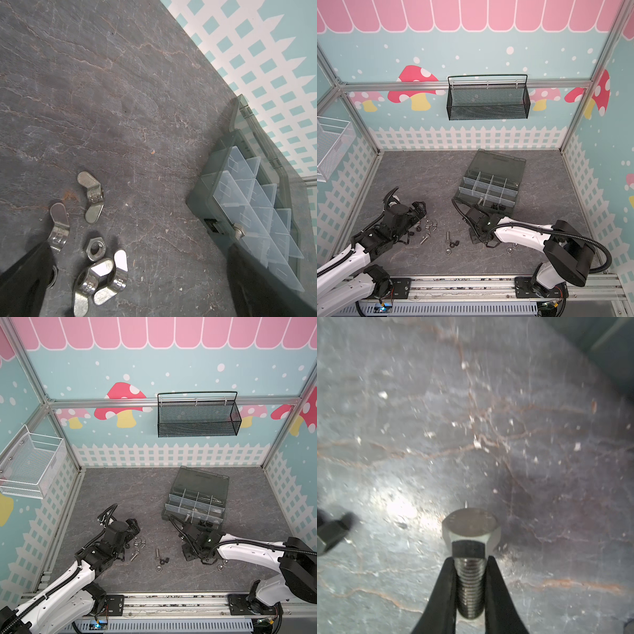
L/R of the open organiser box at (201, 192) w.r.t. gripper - right
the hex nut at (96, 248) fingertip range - 12.6 centimetres
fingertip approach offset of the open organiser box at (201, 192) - 16.3 centimetres
